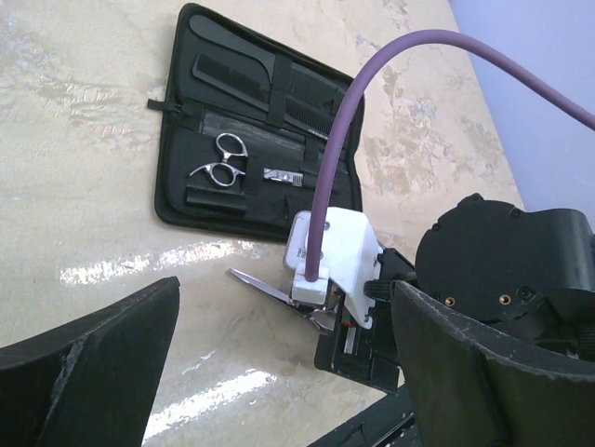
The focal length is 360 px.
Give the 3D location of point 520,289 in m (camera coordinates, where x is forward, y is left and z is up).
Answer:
(0.147, -0.089, -0.026)

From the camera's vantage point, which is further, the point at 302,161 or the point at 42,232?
the point at 302,161

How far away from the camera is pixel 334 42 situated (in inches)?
19.29

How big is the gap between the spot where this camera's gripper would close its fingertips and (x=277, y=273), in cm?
20.1

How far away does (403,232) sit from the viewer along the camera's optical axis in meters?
0.467

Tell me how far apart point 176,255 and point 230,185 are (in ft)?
0.254

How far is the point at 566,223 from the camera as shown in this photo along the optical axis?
0.143 meters

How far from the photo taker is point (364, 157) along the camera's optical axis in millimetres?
461

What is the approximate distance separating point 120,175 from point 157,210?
1.63 inches

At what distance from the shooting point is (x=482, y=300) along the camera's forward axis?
152mm

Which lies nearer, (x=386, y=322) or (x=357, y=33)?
(x=386, y=322)

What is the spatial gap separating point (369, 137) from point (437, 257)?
0.336 meters

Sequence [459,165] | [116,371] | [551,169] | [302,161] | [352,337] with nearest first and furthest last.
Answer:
[116,371] < [352,337] < [302,161] < [459,165] < [551,169]

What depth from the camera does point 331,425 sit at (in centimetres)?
33.7

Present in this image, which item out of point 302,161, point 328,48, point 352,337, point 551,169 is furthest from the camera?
point 551,169

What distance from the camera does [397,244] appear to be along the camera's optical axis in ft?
1.488

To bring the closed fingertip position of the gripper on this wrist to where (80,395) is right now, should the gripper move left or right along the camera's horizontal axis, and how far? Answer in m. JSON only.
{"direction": "left", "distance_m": 0.042}

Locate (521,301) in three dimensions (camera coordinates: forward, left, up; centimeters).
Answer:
(14.6, -8.9, -3.0)

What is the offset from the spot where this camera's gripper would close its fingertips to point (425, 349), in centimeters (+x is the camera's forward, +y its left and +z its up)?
(-4.3, -4.4, -1.2)

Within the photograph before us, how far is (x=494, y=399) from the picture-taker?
6.9cm

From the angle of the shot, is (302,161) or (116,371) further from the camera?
(302,161)

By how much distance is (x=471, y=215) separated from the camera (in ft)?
0.548

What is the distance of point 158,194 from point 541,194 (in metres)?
0.709

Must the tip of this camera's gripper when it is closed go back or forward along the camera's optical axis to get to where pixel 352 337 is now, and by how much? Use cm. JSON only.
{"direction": "forward", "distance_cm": 9.2}

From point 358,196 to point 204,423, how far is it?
272mm

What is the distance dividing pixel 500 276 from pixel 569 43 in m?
0.711

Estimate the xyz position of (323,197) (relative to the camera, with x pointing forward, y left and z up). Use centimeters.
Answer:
(17.5, -0.9, 1.4)
